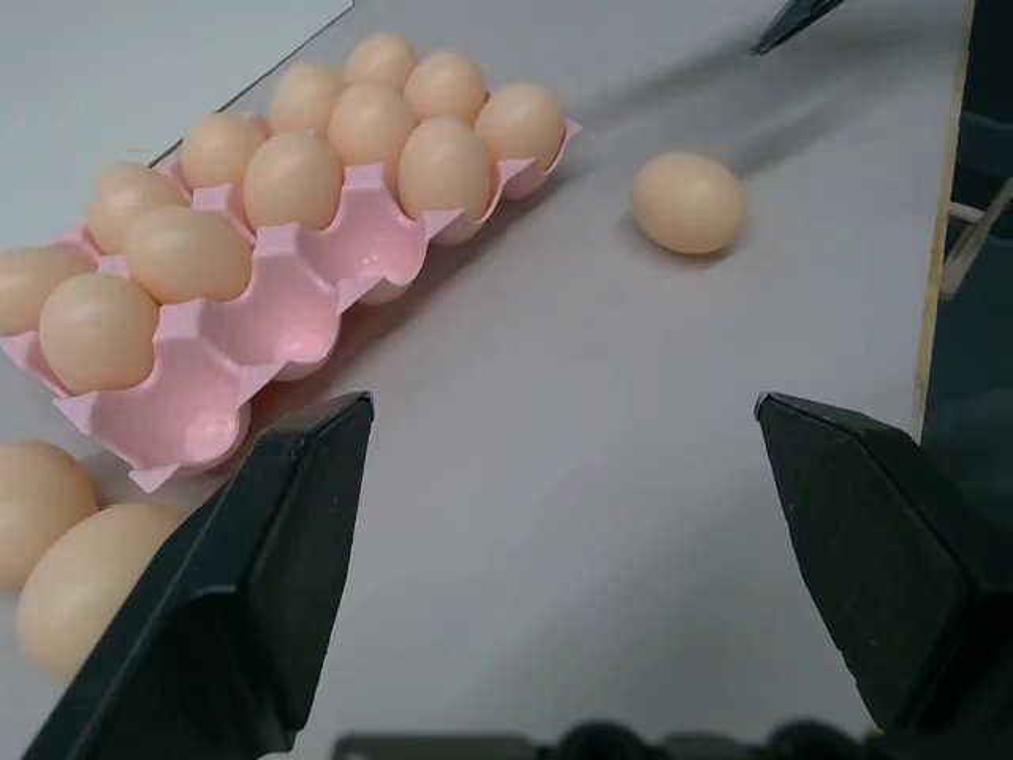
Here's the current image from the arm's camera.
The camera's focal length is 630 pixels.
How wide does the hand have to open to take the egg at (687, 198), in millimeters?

43 mm.

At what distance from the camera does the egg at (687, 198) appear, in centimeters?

23.4 cm.

